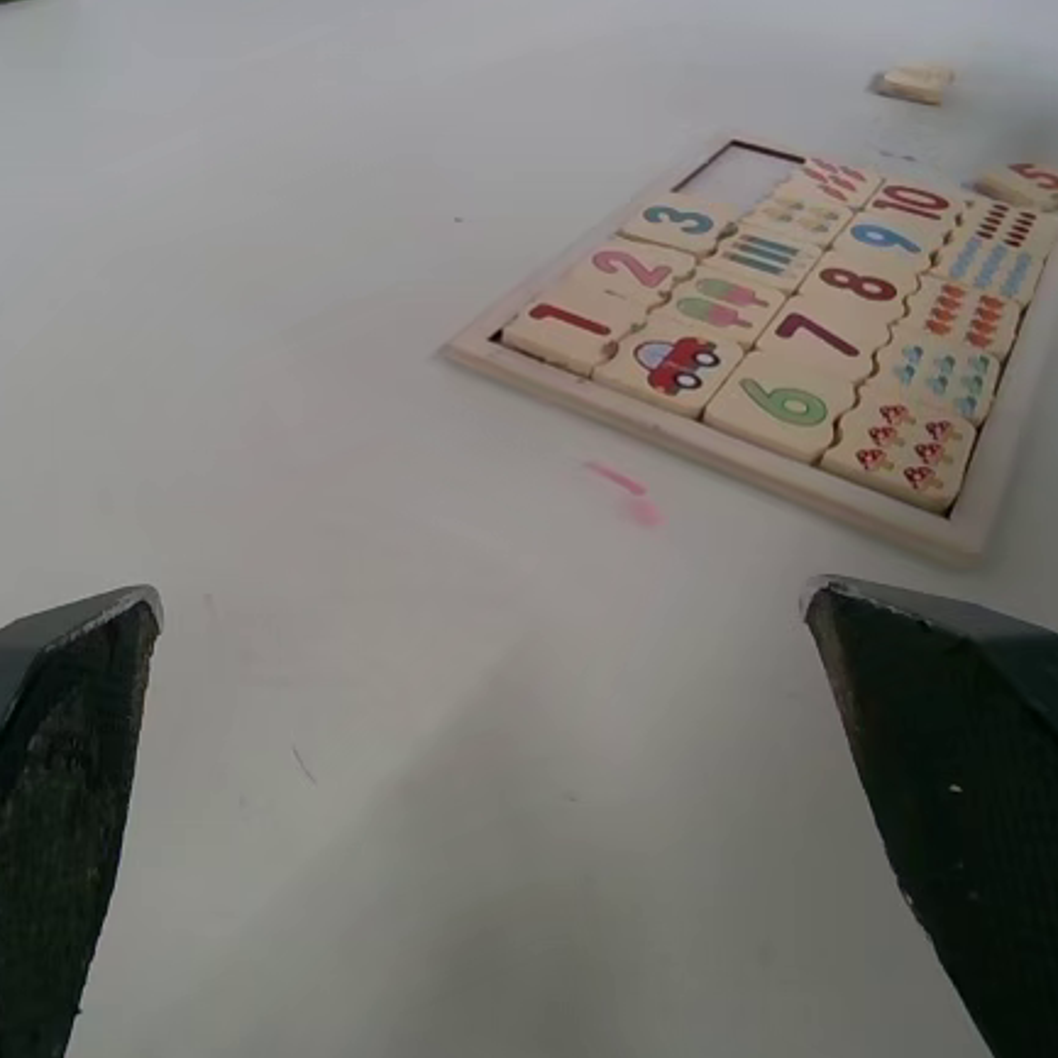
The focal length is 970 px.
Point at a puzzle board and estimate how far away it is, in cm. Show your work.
Location: (827, 331)
Opposite edges: (585, 238), (1031, 400)
Span in the image = sqrt((1031 - 585)^2 + (400 - 238)^2) = 475 px
Physical span: about 12.7 cm
Depth = focal length * physical span / span in the image = 970 * 12.7 / 475 = 25.9 cm
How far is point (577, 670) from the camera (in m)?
0.172
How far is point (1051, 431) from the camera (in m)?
0.235
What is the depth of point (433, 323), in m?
0.258
